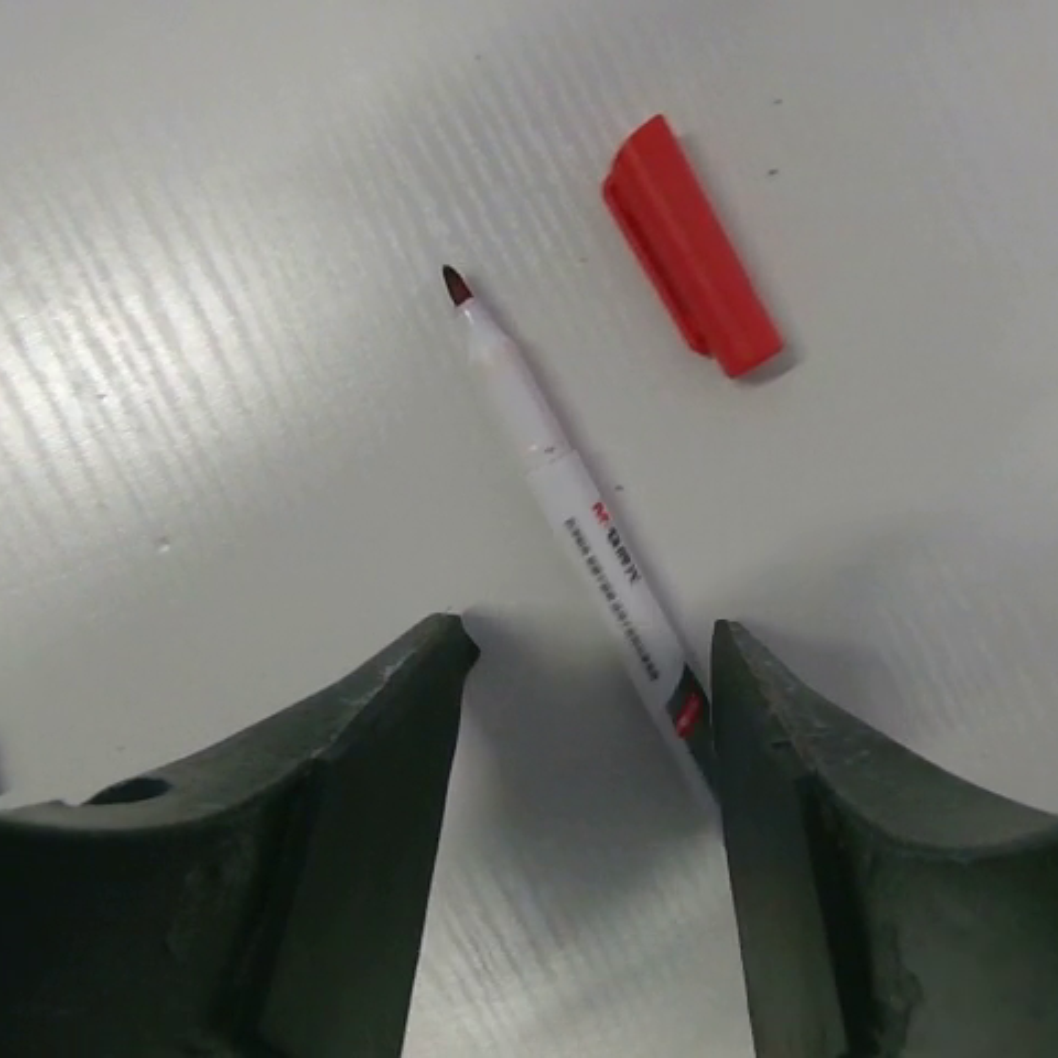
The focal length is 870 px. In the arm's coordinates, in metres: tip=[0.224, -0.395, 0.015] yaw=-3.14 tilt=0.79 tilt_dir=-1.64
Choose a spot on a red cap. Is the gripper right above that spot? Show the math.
Red cap: at (655, 197)
Where the gripper would land: (627, 641)
Error right in the image ≈ 0.004 m
Error up in the image ≈ 0.073 m
Image right, in the arm's axes = (cos(yaw), sin(yaw)) = (cos(-3.14), sin(-3.14)) = (-1.000, -0.002)
Image up, in the arm's axes = (-sin(yaw), cos(yaw)) = (0.002, -1.000)
Move = error right · image right + error up · image up = 0.004 · (-1.000, -0.002) + 0.073 · (0.002, -1.000) = (-0.004, -0.073) m
Goal = tip + move = (0.224, -0.395) + (-0.004, -0.073) = (0.220, -0.468) m
Length of the move = √((-0.004)² + (-0.073)²) = 0.073 m
Lined up (within 0.02 m)? 0.073 ≥ 0.02, so no
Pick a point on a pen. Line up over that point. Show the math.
Pen: at (576, 512)
Where the gripper would land: (627, 641)
Error right in the image ≈ -0.009 m
Error up in the image ≈ 0.023 m
Image right, in the arm's axes = (cos(yaw), sin(yaw)) = (cos(-3.14), sin(-3.14)) = (-1.000, -0.002)
Image up, in the arm's axes = (-sin(yaw), cos(yaw)) = (0.002, -1.000)
Move = error right · image right + error up · image up = -0.009 · (-1.000, -0.002) + 0.023 · (0.002, -1.000) = (0.009, -0.023) m
Goal = tip + move = (0.224, -0.395) + (0.009, -0.023) = (0.233, -0.418) m
Length of the move = √(0.009² + (-0.023)²) = 0.025 m
Lined up already (within 0.02 m)? 0.025 ≥ 0.02, so no
